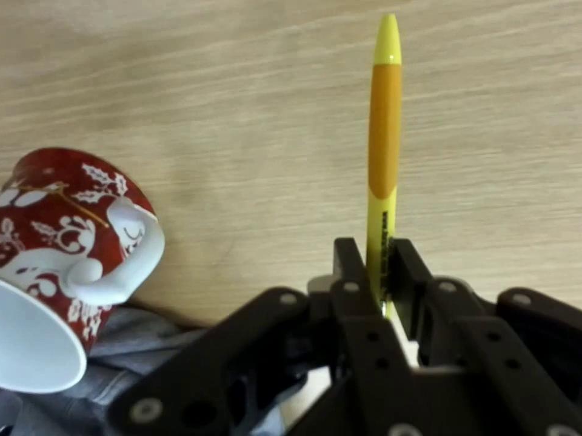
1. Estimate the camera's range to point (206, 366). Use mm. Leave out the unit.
94
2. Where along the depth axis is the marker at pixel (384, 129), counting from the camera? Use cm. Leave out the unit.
14.4
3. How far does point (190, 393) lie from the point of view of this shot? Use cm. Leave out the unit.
8.7
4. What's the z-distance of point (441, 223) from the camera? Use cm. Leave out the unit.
23.9
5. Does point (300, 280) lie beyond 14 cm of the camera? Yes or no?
yes
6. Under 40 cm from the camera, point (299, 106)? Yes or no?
yes
